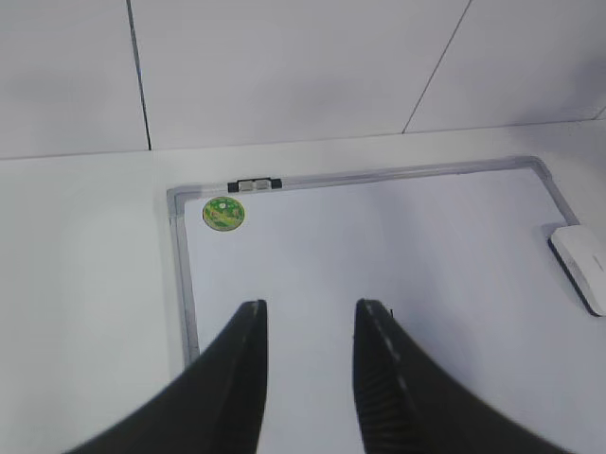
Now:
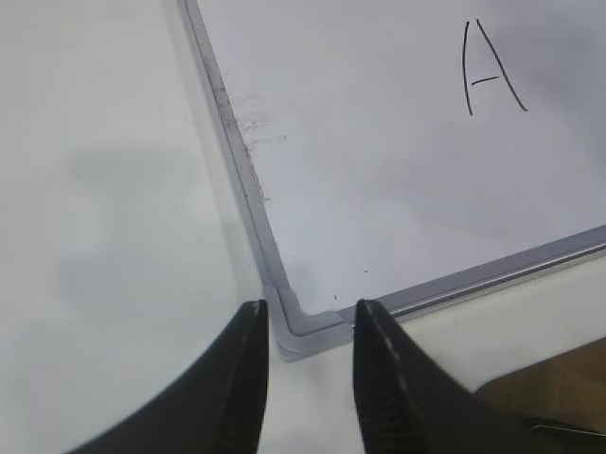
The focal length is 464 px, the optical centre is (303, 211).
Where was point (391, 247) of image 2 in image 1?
out of view
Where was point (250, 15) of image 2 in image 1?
[226, 273]
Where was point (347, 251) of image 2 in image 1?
out of view
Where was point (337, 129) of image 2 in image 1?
[277, 401]
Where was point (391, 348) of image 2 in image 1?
on the gripper
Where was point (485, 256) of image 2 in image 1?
out of view
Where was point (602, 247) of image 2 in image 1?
out of view
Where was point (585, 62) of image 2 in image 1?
[462, 364]
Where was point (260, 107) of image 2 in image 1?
hidden
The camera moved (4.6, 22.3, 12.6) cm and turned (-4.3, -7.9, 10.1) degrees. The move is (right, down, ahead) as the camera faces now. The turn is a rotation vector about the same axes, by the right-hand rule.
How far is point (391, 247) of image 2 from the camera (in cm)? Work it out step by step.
Match in image 1: out of view, so can't triangulate
Depth ~ 32.3 cm
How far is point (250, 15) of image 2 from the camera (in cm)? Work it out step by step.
Match in image 1: (226, 273)
Lens distortion: small
With the camera's turn undone = (226, 273) rotated by (4.3, 7.9, -10.1) degrees = (299, 244)
Parallax in y = 244 - 15 = 229 px
Pixels from centre = 244 - 211 = 33 px
Depth = (focal length * move down - pixels from centre * move ahead) / parallax = (464 * 22.3 - 33 * 12.6) / 229 = (10347.2 - 415.8) / 229 = 9931.4 / 229 = 43.4 cm
